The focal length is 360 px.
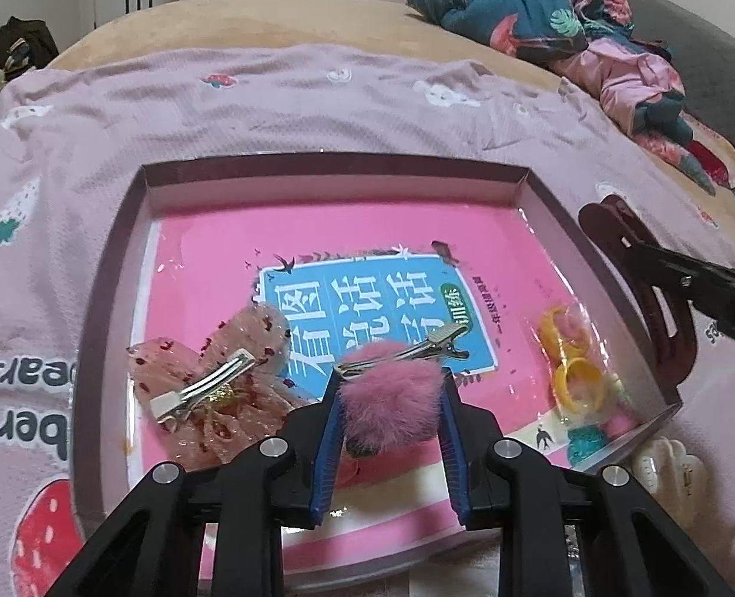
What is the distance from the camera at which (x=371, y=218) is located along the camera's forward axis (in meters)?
0.248

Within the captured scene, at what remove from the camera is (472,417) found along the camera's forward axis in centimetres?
9.0

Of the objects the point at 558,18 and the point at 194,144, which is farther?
the point at 558,18

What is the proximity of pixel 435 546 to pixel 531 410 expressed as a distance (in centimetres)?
10.3

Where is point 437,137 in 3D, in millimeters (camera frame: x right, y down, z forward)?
(66, -156, 323)

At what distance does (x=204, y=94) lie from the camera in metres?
0.302

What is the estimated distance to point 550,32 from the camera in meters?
0.724

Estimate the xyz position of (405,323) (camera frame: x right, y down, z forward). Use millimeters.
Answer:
(21, 14, 196)

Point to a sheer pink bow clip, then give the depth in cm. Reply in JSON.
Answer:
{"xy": [215, 383], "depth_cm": 12.9}

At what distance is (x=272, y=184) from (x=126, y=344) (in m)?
0.139

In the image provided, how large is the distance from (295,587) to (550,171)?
0.402m

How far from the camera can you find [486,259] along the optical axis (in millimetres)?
243

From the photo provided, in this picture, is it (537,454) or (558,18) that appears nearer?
(537,454)

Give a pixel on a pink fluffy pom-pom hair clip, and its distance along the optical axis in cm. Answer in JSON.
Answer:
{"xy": [392, 395], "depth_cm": 10.1}

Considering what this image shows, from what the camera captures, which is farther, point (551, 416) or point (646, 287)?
point (551, 416)

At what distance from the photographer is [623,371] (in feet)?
0.645

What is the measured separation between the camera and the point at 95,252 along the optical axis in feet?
0.586

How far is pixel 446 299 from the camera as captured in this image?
0.693 ft

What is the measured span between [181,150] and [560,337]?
0.307 m

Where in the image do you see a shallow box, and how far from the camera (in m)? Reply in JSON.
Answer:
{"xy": [529, 196], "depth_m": 0.278}
